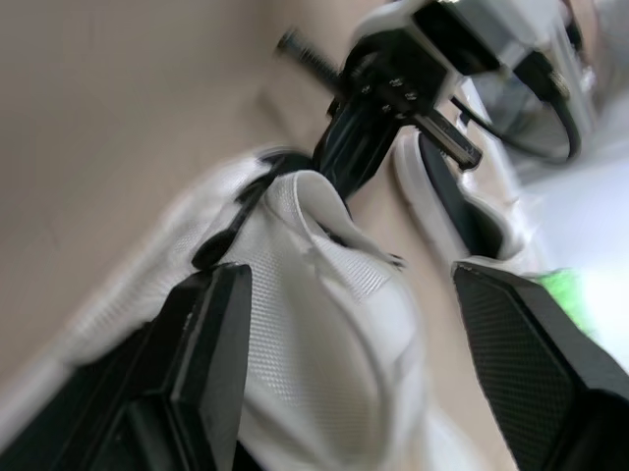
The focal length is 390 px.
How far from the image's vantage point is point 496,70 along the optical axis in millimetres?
167

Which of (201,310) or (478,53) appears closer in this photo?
(201,310)

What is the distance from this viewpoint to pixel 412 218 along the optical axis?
0.36 metres

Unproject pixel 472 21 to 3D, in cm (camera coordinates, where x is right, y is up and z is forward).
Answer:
(6.4, 8.9, 15.6)

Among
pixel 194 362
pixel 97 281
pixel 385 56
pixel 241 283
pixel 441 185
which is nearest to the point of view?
pixel 194 362

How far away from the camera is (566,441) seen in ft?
0.20

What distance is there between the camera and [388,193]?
1.117 ft

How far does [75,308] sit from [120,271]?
19 millimetres

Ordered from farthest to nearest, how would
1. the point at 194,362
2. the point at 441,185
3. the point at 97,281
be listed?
the point at 441,185 > the point at 97,281 > the point at 194,362

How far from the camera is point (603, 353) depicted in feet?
0.20

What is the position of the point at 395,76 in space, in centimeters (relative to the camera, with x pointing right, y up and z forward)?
(4.1, 8.2, 19.5)

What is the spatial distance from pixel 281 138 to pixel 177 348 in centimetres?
19.6

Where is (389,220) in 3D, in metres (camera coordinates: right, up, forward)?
(0.064, 0.015, 0.328)

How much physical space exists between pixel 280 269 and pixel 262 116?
5.45 inches

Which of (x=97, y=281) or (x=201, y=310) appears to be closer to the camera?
(x=201, y=310)

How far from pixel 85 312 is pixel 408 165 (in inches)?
11.23

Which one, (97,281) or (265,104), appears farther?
(265,104)

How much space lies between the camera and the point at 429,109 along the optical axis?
20.1 centimetres

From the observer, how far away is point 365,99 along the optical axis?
0.689 feet

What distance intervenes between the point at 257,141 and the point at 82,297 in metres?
0.13

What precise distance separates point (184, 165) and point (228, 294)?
0.383ft

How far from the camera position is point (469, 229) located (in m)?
0.37

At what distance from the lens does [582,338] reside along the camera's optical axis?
6.4cm
